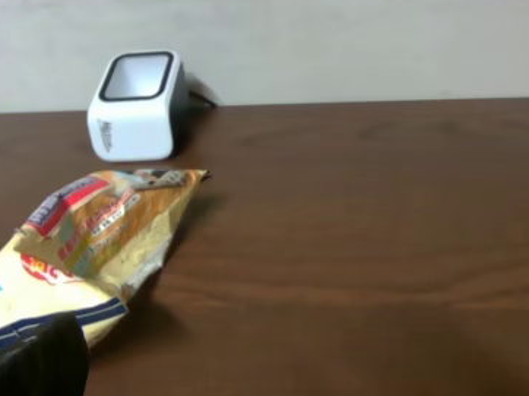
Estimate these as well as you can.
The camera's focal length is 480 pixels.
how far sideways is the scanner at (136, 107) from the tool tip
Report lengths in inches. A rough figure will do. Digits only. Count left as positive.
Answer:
7
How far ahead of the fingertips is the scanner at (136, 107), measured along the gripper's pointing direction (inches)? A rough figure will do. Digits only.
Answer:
16
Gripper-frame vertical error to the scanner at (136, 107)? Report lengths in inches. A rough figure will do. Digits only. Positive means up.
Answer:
-3
